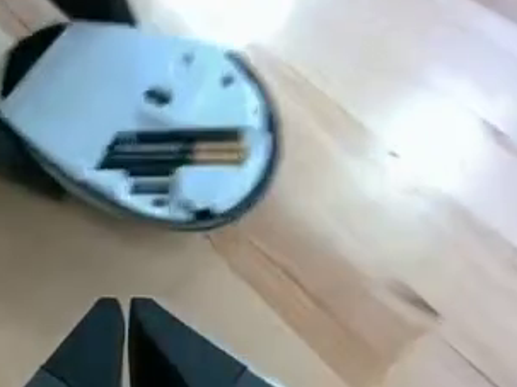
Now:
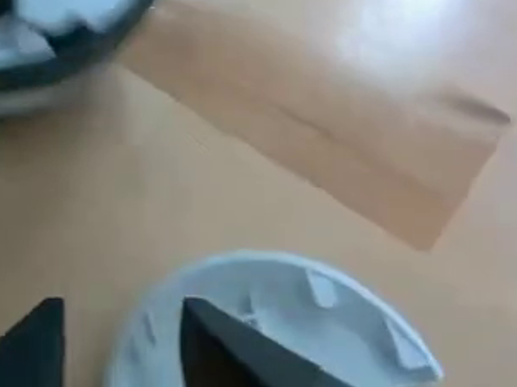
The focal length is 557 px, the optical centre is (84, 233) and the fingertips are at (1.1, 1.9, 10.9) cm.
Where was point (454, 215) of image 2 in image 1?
[386, 374]
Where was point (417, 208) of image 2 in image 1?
[361, 363]
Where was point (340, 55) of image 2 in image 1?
[336, 246]
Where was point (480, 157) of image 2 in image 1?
[412, 337]
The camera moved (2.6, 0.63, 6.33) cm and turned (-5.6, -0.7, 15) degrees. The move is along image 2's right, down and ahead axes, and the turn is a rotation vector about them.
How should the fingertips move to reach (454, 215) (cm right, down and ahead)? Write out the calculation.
Match in image 1: (386, 374)
Lens distortion: small
Without the rotation = (386, 374) rotated by (5.6, 0.7, -15) degrees = (410, 236)
Shift in x = 410 - 454 = -44 px
Pixels from centre = 410 - 84 = 326 px
Depth = (focal length * move right - pixels from centre * move ahead) / shift = (557 * 2.6 - 326 * 6.33) / (-44) = (1448.2 - 2063.58) / (-44) = -615.38 / (-44) = 14.0 cm
Right of the camera ~ 9.5 cm
Down from the camera ~ -0.4 cm
From the fingertips = (right, down, depth) - fingertips = (9.5, -0.4, 14.0) - (1.1, 1.9, 10.9) = (8.4, -2.3, 3.1) cm
Between the fingers? no
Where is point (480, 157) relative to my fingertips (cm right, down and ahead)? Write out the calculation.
Match in image 1: (412, 337)
Lens distortion: small
Without the rotation = (412, 337) rotated by (5.6, 0.7, -15) degrees = (428, 194)
Shift in x = 428 - 480 = -52 px
Pixels from centre = 428 - 84 = 344 px
Depth = (focal length * move right - pixels from centre * move ahead) / shift = (557 * 2.6 - 344 * 6.33) / (-52) = (1448.2 - 2177.52) / (-52) = -729.32 / (-52) = 14.0 cm
Right of the camera = (x - centre x) * depth / focal length = (480 - 84) * 14.0 / 557 = 10.0 cm
Down from the camera = (y - centre y) * depth / focal length = (157 - 233) * 14.0 / 557 = -1.9 cm
From the fingertips = (right, down, depth) - fingertips = (10.0, -1.9, 14.0) - (1.1, 1.9, 10.9) = (8.9, -3.8, 3.1) cm
Between the fingers? no
